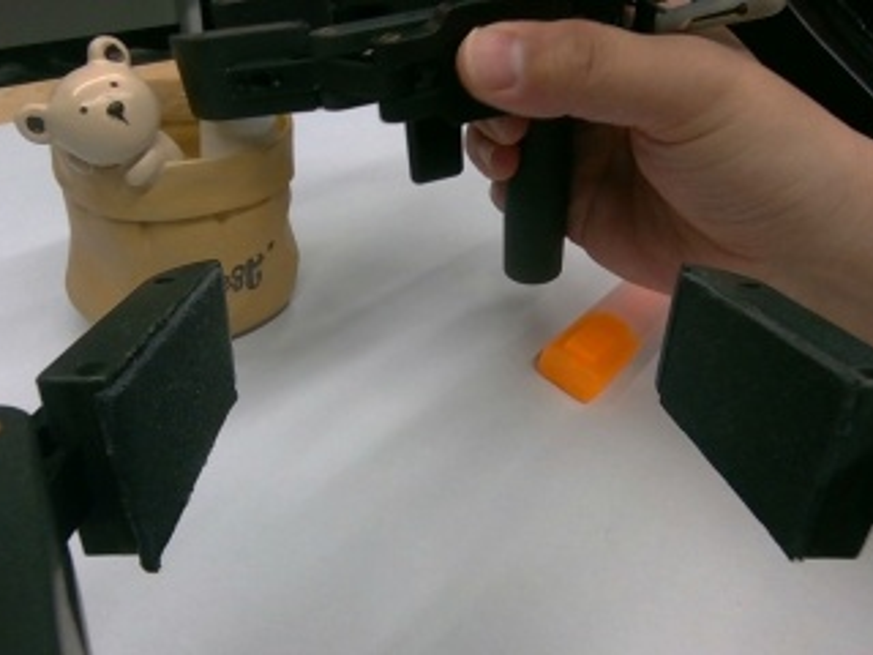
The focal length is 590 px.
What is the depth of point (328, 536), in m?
0.176
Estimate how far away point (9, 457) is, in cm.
6.1
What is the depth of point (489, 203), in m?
0.331
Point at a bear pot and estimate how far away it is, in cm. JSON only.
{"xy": [184, 216], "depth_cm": 18.1}
